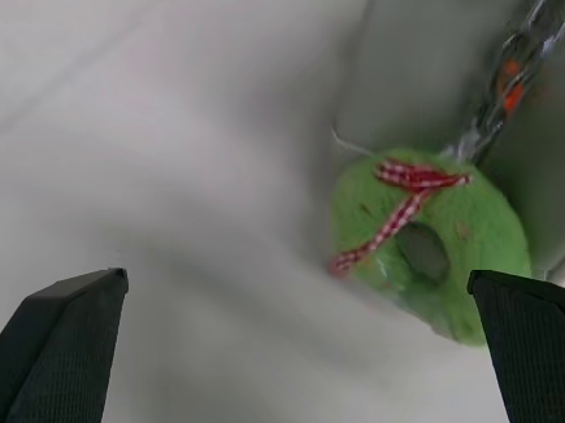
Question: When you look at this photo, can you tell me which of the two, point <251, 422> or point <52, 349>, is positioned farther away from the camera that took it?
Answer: point <251, 422>

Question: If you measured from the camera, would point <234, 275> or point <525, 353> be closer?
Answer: point <525, 353>

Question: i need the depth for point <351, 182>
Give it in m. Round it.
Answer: 0.19

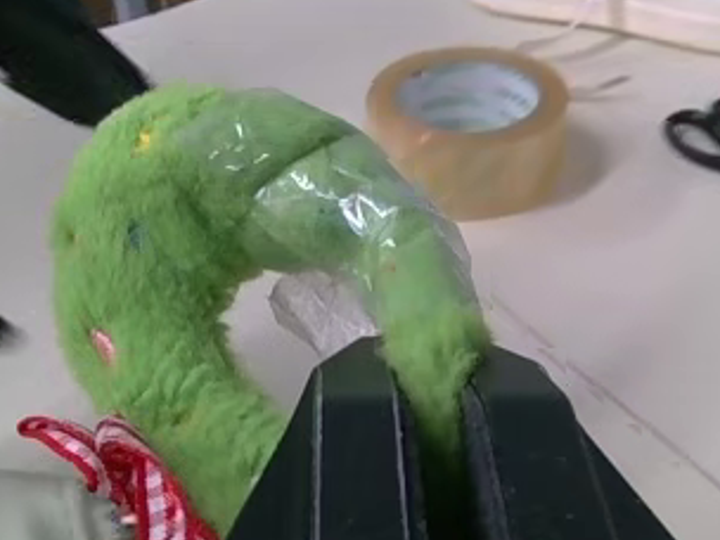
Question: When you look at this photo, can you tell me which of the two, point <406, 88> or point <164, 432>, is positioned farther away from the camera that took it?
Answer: point <406, 88>

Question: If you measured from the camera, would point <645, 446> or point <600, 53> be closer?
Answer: point <645, 446>

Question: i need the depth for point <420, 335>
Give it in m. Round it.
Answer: 0.09

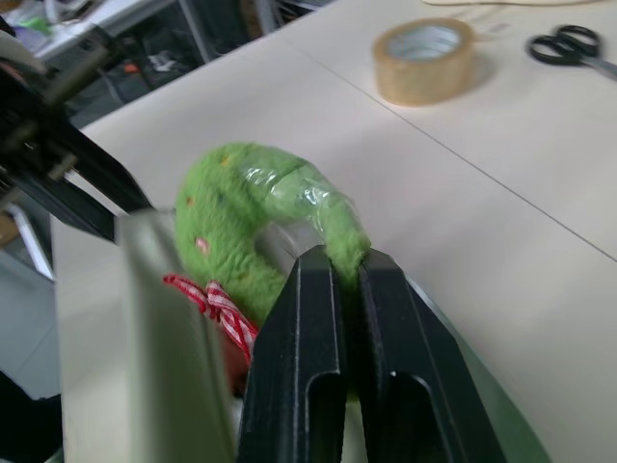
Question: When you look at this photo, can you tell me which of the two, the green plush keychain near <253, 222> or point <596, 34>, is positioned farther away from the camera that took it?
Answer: point <596, 34>

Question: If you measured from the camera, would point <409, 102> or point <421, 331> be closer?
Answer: point <421, 331>

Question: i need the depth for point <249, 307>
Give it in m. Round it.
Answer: 0.10

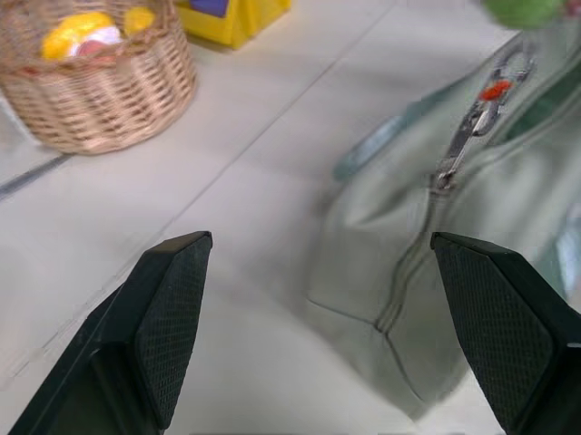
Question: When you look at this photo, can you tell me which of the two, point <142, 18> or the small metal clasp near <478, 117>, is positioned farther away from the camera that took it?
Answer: point <142, 18>

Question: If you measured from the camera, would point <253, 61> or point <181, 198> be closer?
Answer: point <181, 198>

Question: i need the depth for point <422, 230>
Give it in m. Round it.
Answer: 0.14

